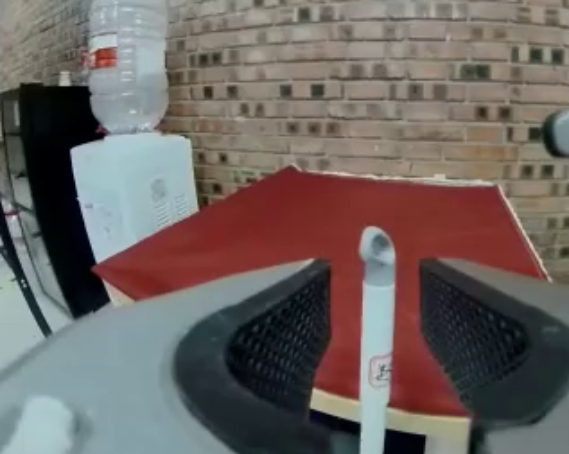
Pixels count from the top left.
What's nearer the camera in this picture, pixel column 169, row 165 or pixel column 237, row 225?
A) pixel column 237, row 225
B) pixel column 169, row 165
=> A
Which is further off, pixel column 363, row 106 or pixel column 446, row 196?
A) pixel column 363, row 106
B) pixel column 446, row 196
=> A
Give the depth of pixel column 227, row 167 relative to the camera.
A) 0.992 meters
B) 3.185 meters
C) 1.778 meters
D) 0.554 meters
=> A
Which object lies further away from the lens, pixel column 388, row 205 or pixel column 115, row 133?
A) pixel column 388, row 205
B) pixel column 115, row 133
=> B
